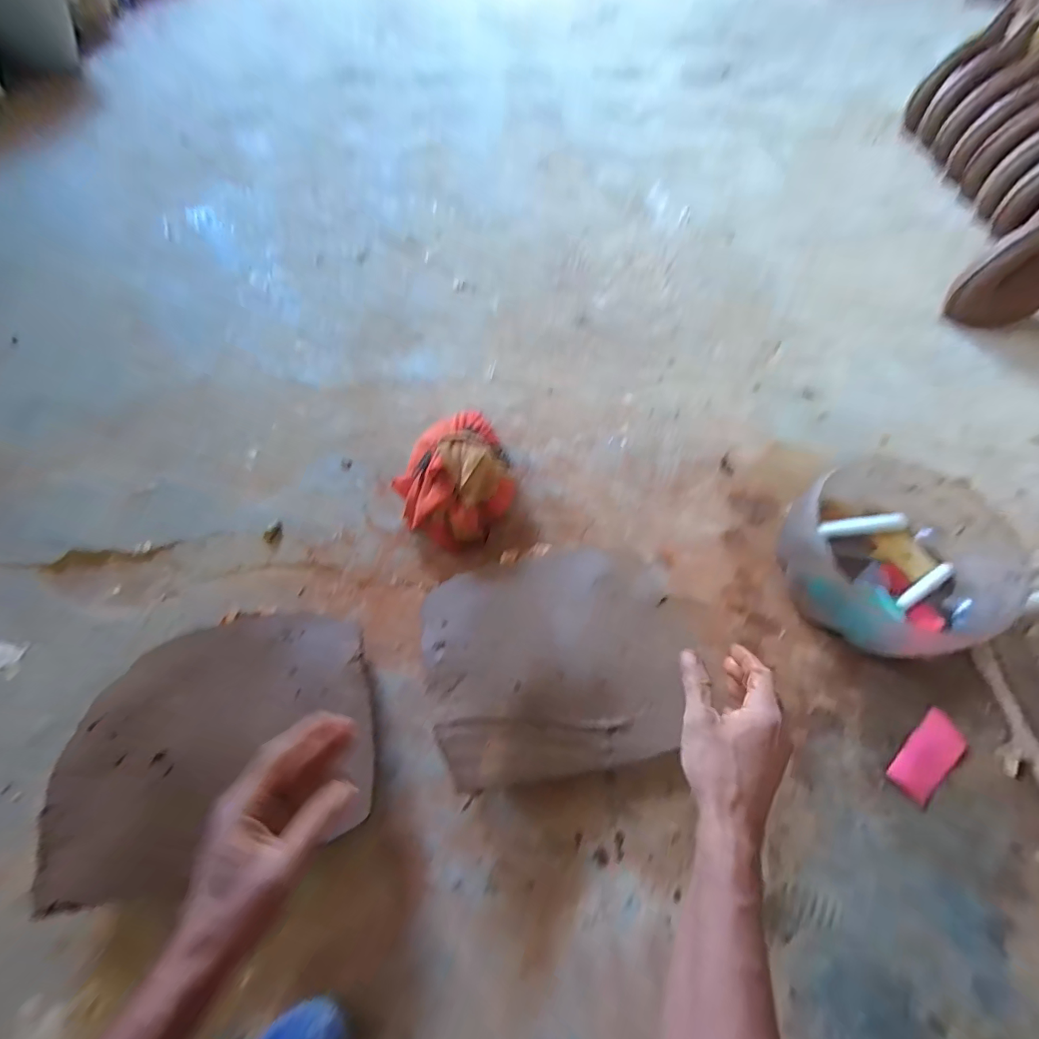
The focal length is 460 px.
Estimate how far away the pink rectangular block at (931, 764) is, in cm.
53.9
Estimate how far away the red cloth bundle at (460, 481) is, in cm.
65.8
